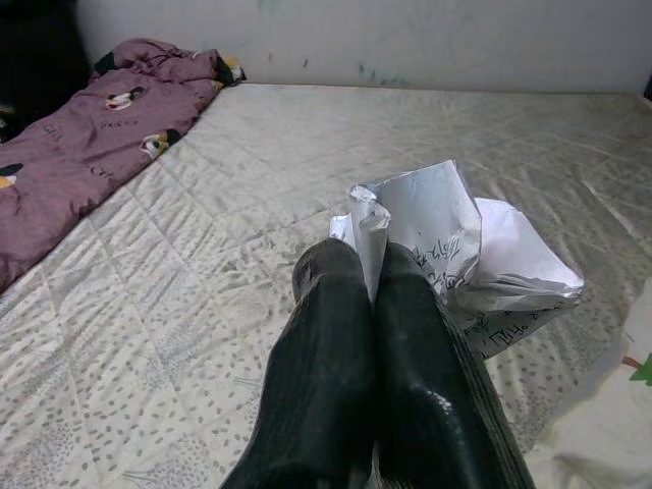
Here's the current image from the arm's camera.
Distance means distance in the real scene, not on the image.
> Determine the distance from the spot at (x=87, y=364) to the spot at (x=186, y=107).
~31.5 inches
> Would you say the spot at (x=271, y=258) or the spot at (x=186, y=107) is farther from the camera?
The more distant is the spot at (x=186, y=107).
> The spot at (x=87, y=364) vs the spot at (x=489, y=241): how much deeper into the scene is the first?
I'd say 16.1 inches.
